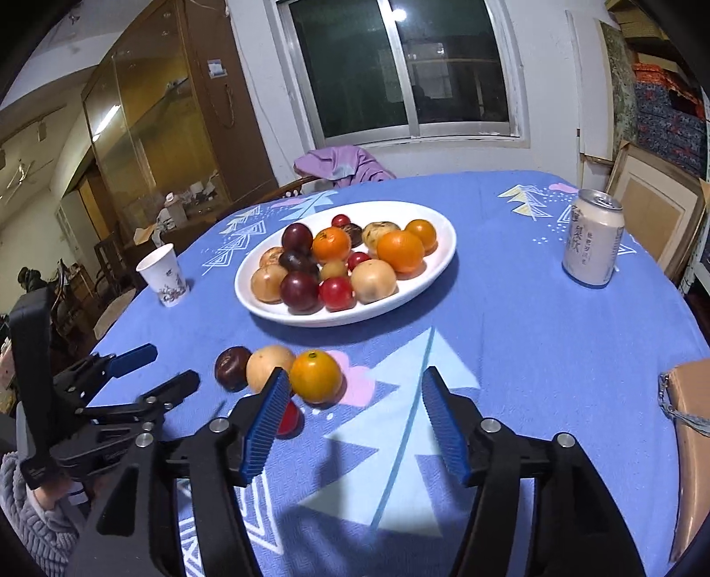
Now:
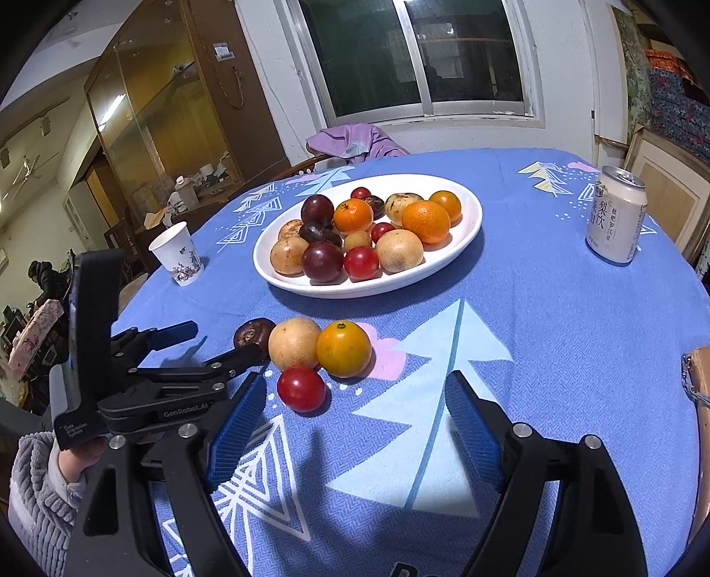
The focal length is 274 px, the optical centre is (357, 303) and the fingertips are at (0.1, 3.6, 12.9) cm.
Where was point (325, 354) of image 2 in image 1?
[297, 381]
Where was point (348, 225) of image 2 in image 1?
[326, 253]
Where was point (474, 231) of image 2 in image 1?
[447, 258]
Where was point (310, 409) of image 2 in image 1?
[284, 432]
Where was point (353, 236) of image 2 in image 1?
[330, 266]
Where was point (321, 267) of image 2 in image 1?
[297, 297]
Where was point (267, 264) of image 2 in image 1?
[248, 291]
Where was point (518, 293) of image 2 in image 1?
[489, 320]
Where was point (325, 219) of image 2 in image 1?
[305, 247]
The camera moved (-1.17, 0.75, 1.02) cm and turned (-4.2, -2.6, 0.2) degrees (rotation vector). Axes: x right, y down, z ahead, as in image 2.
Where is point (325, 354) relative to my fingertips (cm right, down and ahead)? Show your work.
Same point in image 1: (297, 381)
Lens distortion: too large to triangulate
Depth ≈ 17.4 cm
Right of the camera = (x − centre x) × depth / focal length = (325 − 357) × 17.4 / 274 = -2.0 cm
Down from the camera = (y − centre y) × depth / focal length = (354 − 303) × 17.4 / 274 = 3.2 cm
Offset = (right, down, depth) − fingertips = (-2.0, 3.2, 17.4) − (0.1, 3.6, 12.9) = (-2.1, -0.4, 4.5) cm
Between the fingers? no
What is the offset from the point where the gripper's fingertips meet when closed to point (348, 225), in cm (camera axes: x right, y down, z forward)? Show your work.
Same point in image 1: (326, 253)
Lens distortion: small
Corrected for the turn = (326, 253) rotated by (4.2, 2.6, -0.2) degrees = (338, 232)
Parallax in x = 338 − 348 = -10 px
Pixels from centre = 338 − 357 = -19 px
Depth = (focal length × move right − pixels from centre × move ahead) / parallax = (274 × (-1.17) − (-19) × 1.02) / (-10) = (-320.58 − (-19.38)) / (-10) = -301.2 / (-10) = 30.1 cm
Right of the camera ≈ -1.0 cm
Down from the camera ≈ -8.8 cm
Offset = (right, down, depth) − fingertips = (-1.0, -8.8, 30.1) − (0.1, 3.6, 12.9) = (-1.1, -12.4, 17.2) cm
Between the fingers? no
